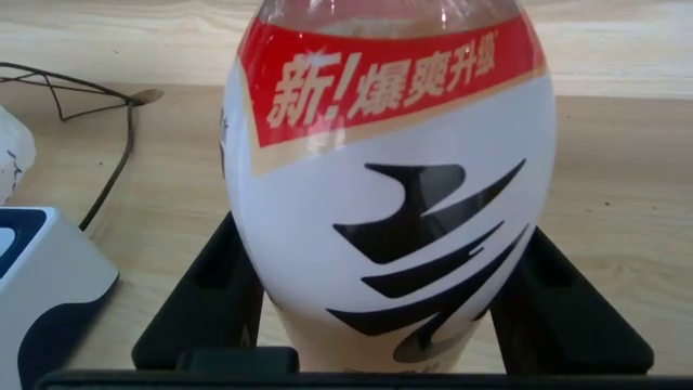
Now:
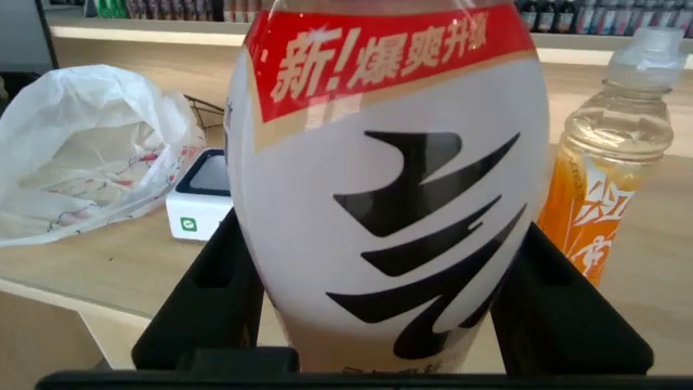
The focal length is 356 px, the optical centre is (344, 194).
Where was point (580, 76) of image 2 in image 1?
out of view
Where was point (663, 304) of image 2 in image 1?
out of view
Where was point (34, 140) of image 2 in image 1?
out of view
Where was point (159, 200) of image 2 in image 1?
out of view
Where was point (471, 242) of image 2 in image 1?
moved
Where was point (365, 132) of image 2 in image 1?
moved
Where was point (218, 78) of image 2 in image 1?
[79, 32]
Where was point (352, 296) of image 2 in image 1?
moved
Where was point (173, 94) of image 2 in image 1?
out of view
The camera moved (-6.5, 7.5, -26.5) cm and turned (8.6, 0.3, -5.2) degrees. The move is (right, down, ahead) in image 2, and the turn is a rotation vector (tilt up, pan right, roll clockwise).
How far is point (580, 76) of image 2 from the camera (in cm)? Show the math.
In image 1: out of view, so can't triangulate
Depth by eye ≈ 54.2 cm
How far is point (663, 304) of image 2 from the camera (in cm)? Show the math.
In image 1: out of view, so can't triangulate
Depth by eye ≈ 34.1 cm
